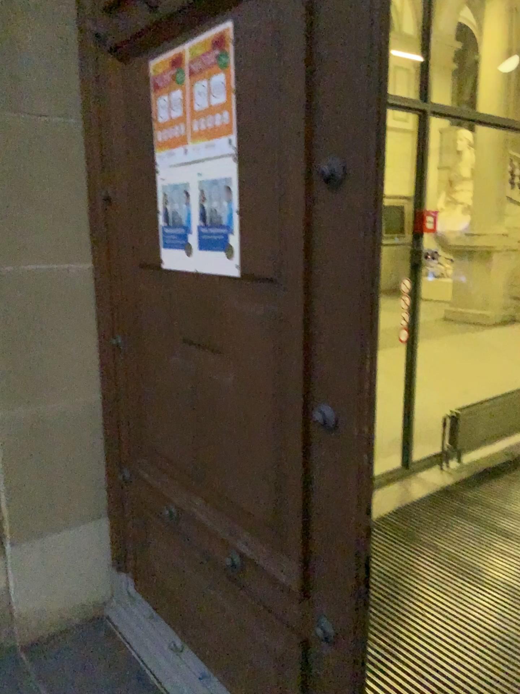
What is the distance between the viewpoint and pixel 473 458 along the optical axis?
13.0 ft

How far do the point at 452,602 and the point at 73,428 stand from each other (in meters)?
1.79

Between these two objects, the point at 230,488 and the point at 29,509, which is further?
the point at 29,509

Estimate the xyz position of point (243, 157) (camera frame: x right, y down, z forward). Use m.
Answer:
(-0.04, -0.44, 1.40)

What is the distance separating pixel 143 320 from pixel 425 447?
3064mm

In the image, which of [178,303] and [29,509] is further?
[29,509]

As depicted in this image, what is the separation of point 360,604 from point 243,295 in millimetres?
777

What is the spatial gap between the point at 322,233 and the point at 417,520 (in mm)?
2482

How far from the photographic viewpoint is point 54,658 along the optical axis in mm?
2156

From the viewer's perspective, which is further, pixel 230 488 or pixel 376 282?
pixel 230 488

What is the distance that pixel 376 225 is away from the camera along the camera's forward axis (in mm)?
1078

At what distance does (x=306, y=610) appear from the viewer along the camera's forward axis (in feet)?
4.68

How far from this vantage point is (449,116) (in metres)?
3.62

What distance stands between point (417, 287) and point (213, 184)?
2.43 metres

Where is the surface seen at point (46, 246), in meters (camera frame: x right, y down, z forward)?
(-0.76, -0.33, 2.06)

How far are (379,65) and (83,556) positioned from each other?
2098 mm

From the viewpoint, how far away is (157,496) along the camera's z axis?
204 centimetres

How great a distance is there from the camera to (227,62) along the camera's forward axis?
4.60 ft

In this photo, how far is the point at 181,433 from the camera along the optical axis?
1.84 meters

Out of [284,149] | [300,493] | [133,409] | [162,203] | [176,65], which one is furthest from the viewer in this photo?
[133,409]

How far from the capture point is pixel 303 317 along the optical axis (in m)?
1.28

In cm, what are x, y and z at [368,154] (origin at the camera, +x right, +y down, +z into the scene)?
(20, -34, 106)

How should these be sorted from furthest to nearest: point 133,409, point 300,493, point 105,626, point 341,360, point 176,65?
point 105,626
point 133,409
point 176,65
point 300,493
point 341,360
